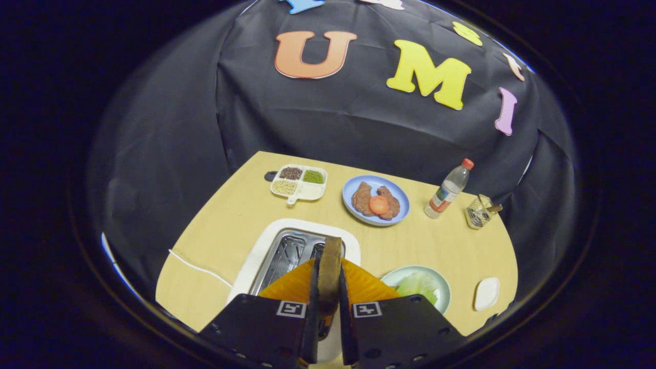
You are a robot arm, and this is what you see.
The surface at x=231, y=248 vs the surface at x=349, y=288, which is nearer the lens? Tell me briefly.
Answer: The surface at x=349, y=288 sits closer.
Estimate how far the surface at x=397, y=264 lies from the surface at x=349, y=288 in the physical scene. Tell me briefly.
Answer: roughly 28.8 centimetres
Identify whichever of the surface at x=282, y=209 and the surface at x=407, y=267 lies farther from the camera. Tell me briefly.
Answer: I think the surface at x=282, y=209.
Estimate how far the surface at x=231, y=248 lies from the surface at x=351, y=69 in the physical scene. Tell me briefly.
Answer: About 73.7 centimetres, straight-line.
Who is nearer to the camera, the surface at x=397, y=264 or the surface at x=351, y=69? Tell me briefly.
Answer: Pretty sure it's the surface at x=397, y=264.
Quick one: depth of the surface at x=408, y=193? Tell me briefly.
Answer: Its depth is about 54.4 centimetres.
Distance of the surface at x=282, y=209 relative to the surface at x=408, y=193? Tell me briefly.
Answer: I get 42.4 centimetres.
